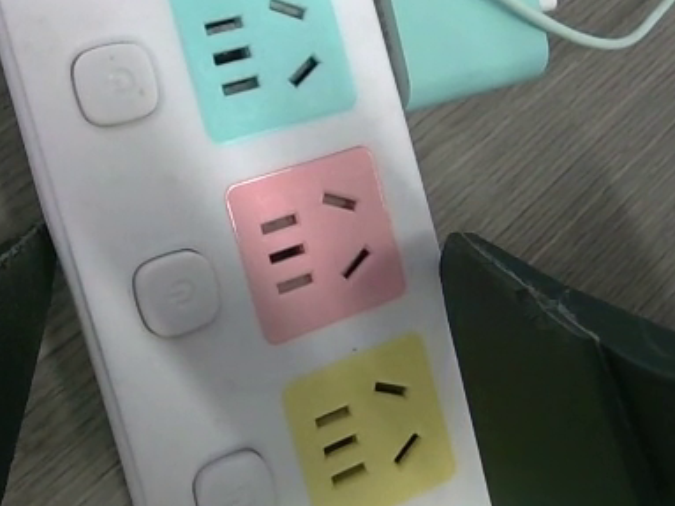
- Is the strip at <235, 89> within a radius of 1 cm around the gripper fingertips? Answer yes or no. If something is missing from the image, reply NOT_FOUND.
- No
